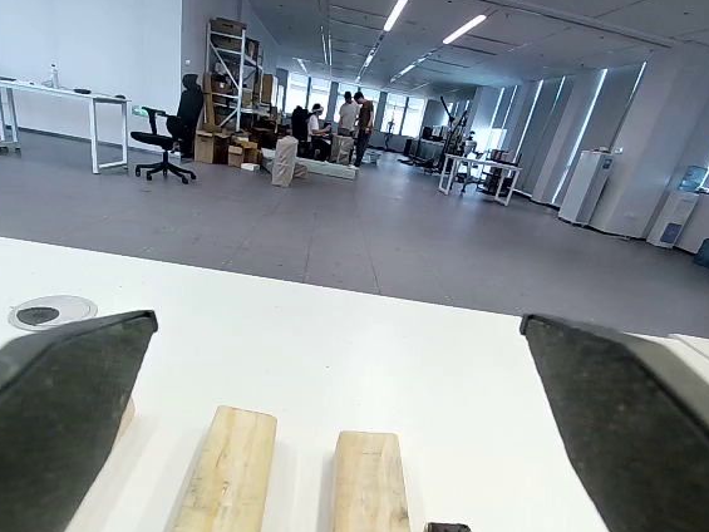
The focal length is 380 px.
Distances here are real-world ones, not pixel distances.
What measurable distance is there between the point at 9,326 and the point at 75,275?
0.10m

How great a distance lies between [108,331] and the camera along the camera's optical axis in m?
0.07

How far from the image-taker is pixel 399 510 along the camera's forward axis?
0.17 m

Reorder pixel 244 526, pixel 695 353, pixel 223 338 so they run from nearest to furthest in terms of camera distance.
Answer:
1. pixel 244 526
2. pixel 223 338
3. pixel 695 353

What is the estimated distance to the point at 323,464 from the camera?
0.683 ft

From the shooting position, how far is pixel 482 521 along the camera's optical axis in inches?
7.66

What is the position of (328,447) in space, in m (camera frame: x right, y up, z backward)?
(-0.016, -0.110, -0.221)

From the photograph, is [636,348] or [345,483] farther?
[345,483]

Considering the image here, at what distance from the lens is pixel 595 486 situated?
6.7cm

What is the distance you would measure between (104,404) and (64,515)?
0.02 metres

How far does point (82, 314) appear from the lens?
0.30 meters

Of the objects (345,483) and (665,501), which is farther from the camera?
(345,483)

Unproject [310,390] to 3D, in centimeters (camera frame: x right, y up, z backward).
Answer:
(-3.2, -9.0, -26.7)

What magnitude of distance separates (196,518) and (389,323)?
0.892 feet

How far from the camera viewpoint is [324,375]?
28.8 cm

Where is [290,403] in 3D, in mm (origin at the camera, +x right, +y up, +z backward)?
(-44, -94, -251)

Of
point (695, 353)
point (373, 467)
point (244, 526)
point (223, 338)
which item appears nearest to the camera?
point (244, 526)

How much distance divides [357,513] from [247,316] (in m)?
0.22

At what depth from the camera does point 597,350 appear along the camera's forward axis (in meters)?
0.07

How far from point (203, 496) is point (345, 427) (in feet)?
0.33

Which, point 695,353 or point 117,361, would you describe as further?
point 695,353

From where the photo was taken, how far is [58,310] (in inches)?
11.75
